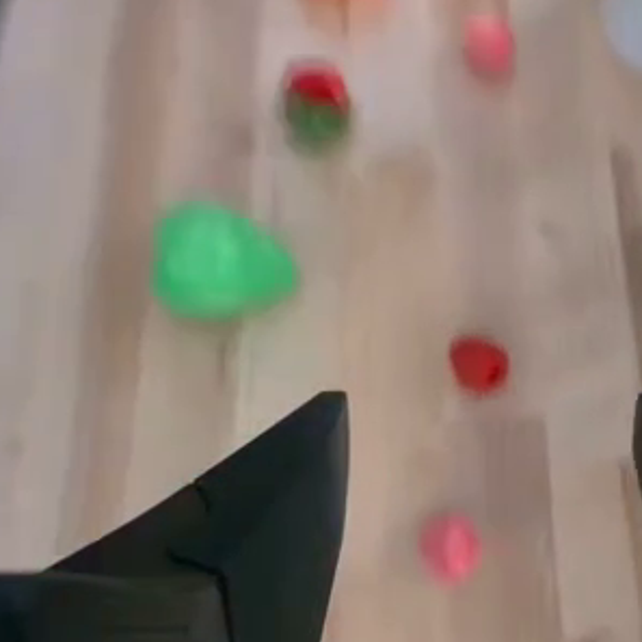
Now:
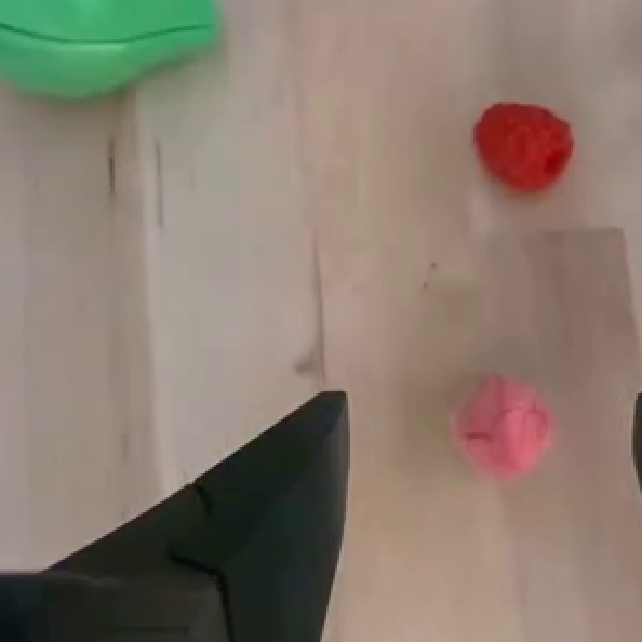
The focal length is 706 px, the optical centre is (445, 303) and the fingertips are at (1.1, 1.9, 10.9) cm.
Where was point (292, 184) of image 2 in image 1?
[332, 380]
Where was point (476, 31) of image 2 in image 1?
[455, 285]
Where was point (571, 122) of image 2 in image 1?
[509, 349]
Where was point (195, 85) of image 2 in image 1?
[280, 317]
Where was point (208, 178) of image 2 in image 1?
[280, 374]
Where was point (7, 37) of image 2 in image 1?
[177, 287]
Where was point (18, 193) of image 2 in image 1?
[167, 373]
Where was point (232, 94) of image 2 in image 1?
[303, 322]
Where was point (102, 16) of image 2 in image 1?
[229, 277]
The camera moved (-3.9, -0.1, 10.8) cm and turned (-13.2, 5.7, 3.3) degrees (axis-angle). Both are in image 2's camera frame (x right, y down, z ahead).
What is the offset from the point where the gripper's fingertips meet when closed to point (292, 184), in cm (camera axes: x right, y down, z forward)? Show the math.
Match in image 1: (332, 380)
Lens distortion: small
Without the rotation = (332, 380) rotated by (13.2, -5.7, -3.3) degrees = (258, 225)
Parallax in y = 225 - 184 = 41 px
Pixels from centre = 225 - 303 = -78 px
Depth = (focal length * move down - pixels from centre * move ahead) / parallax = (706 * (-0.1) - (-78) * 10.8) / 41 = (-70.6 - (-842.4)) / 41 = 771.8 / 41 = 18.8 cm
Right of the camera = (x - centre x) * depth / focal length = (292 - 445) * 18.8 / 706 = -4.1 cm
Down from the camera = (y - centre y) * depth / focal length = (184 - 303) * 18.8 / 706 = -3.2 cm
From the fingertips = (right, down, depth) - fingertips = (-4.1, -3.2, 18.8) - (1.1, 1.9, 10.9) = (-5.2, -5.1, 7.9) cm
Would closing now pinch that exact spot? no
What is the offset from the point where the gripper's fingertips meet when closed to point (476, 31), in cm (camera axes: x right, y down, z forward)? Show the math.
Match in image 1: (455, 285)
Lens distortion: small
Without the rotation = (455, 285) rotated by (13.2, -5.7, -3.3) degrees = (378, 119)
Parallax in x = 378 - 476 = -98 px
Pixels from centre = 378 - 445 = -67 px
Depth = (focal length * move right - pixels from centre * move ahead) / parallax = (706 * (-3.9) - (-67) * 10.8) / (-98) = (-2753.4 - (-723.6)) / (-98) = -2029.8 / (-98) = 20.7 cm
Right of the camera = (x - centre x) * depth / focal length = (476 - 445) * 20.7 / 706 = 0.9 cm
Down from the camera = (y - centre y) * depth / focal length = (31 - 303) * 20.7 / 706 = -8.0 cm
From the fingertips = (right, down, depth) - fingertips = (0.9, -8.0, 20.7) - (1.1, 1.9, 10.9) = (-0.2, -9.9, 9.8) cm
Would closing now pinch that exact spot? no
